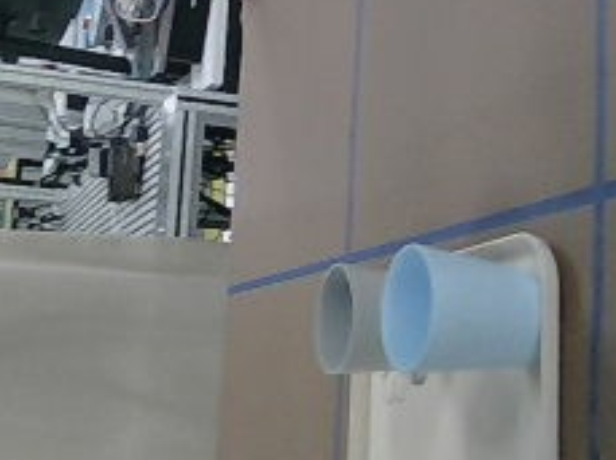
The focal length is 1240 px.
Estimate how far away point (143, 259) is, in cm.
204.7
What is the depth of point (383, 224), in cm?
102.0
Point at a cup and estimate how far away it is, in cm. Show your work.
Location: (455, 308)
Endpoints: (383, 309), (539, 309)
Size in pixels = 539 - 383 = 156 px
Real size ≈ 9.5 cm
Distance from the camera = focal length · real size / size in pixels = 1240 · 9.5 / 156 = 75.5 cm
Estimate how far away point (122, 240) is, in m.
2.048
